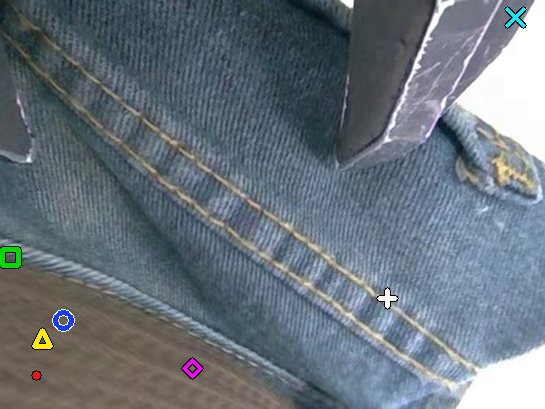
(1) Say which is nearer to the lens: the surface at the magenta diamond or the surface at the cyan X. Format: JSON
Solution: {"result": "surface at the cyan X"}
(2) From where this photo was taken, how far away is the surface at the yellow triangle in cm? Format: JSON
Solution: {"result_cm": 8.4}
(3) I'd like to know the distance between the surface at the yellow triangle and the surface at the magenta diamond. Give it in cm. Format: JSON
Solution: {"result_cm": 3.3}
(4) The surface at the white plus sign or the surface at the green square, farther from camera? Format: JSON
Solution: {"result": "surface at the white plus sign"}
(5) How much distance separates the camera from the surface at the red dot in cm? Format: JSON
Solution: {"result_cm": 7.8}
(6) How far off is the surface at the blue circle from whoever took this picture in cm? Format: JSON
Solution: {"result_cm": 9.1}
